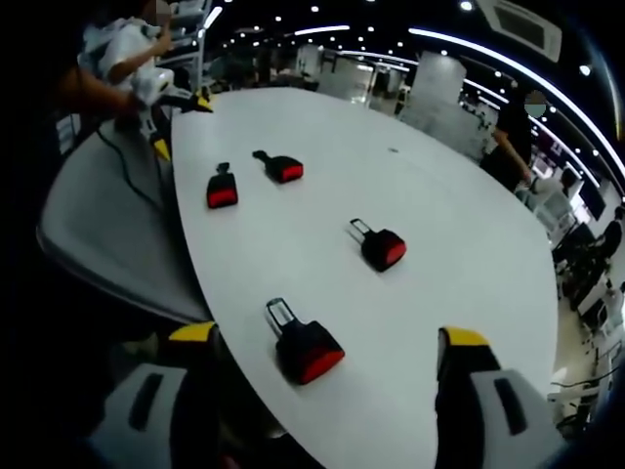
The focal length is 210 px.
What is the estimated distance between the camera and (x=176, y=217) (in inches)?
11.33

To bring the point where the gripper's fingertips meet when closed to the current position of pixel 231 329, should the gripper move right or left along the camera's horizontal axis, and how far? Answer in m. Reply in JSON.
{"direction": "left", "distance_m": 0.093}

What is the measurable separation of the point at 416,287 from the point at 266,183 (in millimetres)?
303

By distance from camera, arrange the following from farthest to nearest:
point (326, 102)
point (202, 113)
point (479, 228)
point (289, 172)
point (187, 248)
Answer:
point (326, 102) → point (202, 113) → point (479, 228) → point (289, 172) → point (187, 248)

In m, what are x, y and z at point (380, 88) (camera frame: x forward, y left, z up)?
(3.915, -1.490, 3.718)

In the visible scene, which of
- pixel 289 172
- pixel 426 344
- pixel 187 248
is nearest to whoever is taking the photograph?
pixel 426 344

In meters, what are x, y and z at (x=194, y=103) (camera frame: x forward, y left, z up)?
(0.279, 0.240, 0.264)

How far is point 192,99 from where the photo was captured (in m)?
0.28

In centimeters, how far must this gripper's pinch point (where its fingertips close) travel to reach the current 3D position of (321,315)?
8.7

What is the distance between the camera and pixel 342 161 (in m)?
0.47

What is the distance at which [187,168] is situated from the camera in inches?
14.68

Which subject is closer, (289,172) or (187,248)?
(187,248)

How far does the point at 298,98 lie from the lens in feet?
3.68

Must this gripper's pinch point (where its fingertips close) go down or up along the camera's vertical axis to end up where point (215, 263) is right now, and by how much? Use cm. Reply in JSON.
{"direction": "up", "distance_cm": 3.3}

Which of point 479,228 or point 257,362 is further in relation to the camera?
point 479,228

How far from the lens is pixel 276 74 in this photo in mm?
3842

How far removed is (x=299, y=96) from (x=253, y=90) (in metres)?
0.53

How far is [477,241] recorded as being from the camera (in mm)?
348

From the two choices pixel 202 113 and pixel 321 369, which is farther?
pixel 202 113

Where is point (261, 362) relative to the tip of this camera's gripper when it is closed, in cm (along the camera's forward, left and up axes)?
(4.1, 5.9, -5.4)

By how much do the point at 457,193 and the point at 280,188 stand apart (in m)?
0.48

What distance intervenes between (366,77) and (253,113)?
484.3 cm

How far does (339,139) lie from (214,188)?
0.45 m

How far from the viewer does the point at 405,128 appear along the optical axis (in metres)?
0.97

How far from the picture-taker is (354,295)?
9.17 inches

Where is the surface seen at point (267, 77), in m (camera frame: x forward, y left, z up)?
(3.807, 1.285, 3.989)

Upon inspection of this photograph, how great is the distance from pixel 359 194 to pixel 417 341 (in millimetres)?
271
